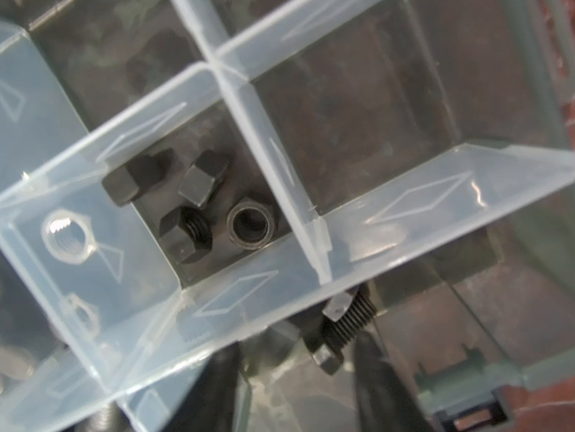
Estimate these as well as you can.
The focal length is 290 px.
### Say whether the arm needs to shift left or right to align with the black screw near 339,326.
right

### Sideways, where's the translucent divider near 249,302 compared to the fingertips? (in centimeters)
left by 1.5 centimeters

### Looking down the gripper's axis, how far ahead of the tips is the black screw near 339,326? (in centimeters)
approximately 2.3 centimeters

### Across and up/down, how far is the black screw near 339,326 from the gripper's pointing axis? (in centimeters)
right by 1.9 centimeters, down by 2.3 centimeters

